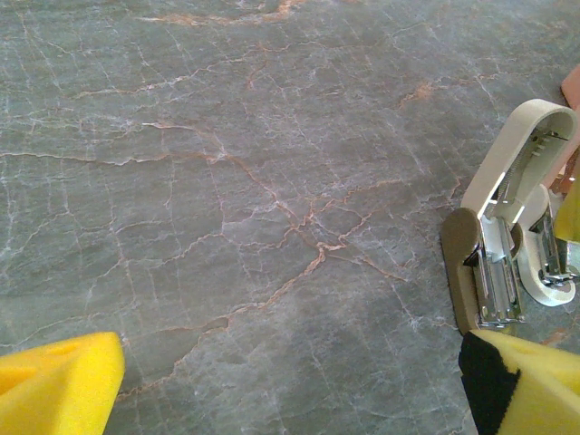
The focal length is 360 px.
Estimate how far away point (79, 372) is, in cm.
7.8
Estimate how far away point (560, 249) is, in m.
0.184
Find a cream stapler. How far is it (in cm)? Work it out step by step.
Pixel: (500, 246)
Opposite edges: (508, 117), (508, 323)
Span in pixels = 323 - 117 = 206 px
Real span ~ 9.2 cm
Depth = focal length * real span / span in pixels = 360 * 9.2 / 206 = 16.1 cm
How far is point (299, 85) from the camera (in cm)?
21.5
